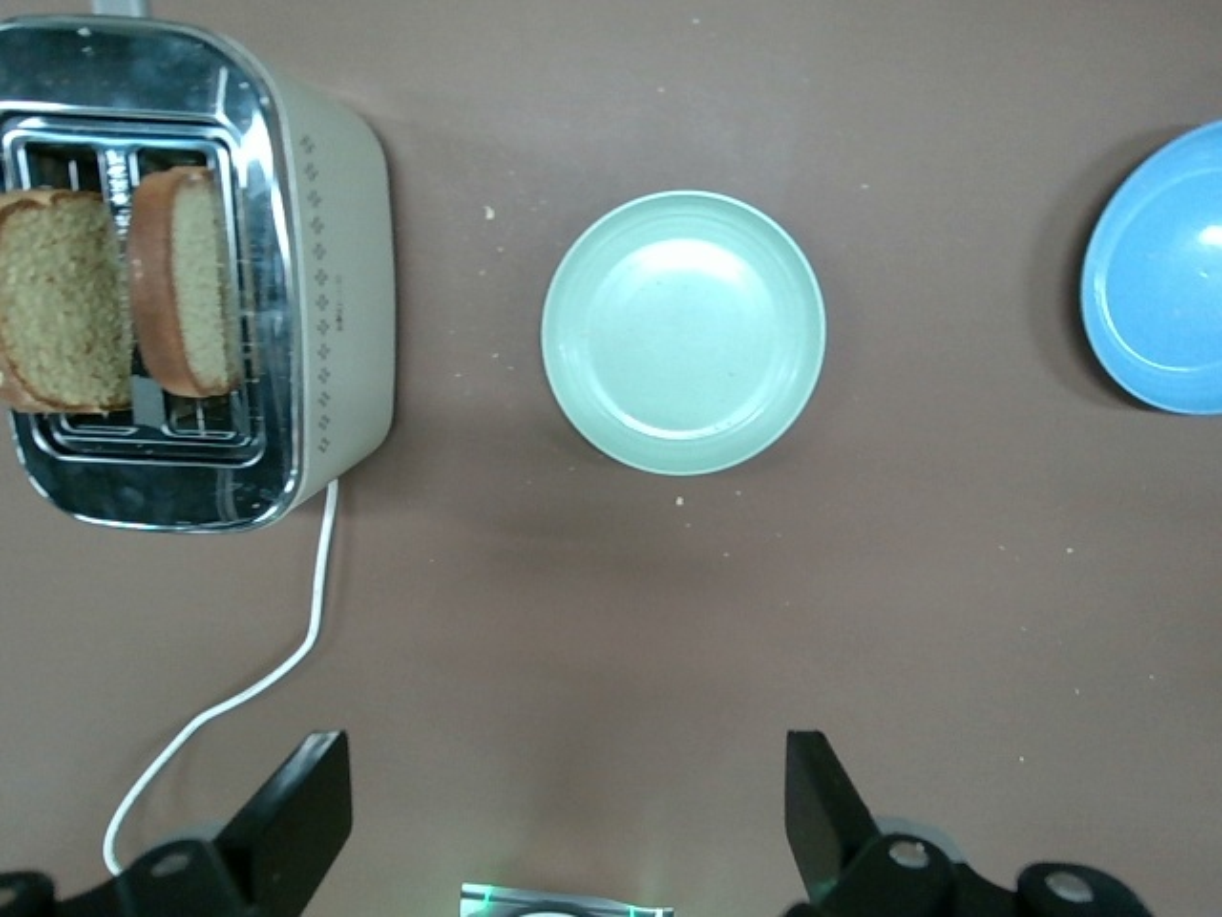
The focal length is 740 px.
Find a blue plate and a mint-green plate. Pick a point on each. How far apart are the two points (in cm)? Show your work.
Blue plate: at (1152, 277), depth ≈ 52.2 cm
Mint-green plate: at (684, 325), depth ≈ 53.8 cm
Offset across the image ≈ 33.4 cm
Depth offset = 53.8 - 52.2 = 1.6 cm
Straight-line distance = √(offset across the image² + depth offset²) = √(33.4² + 1.6²) = 33.4 cm
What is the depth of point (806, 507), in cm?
57.8
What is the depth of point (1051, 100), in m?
0.500
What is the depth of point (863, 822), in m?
0.115
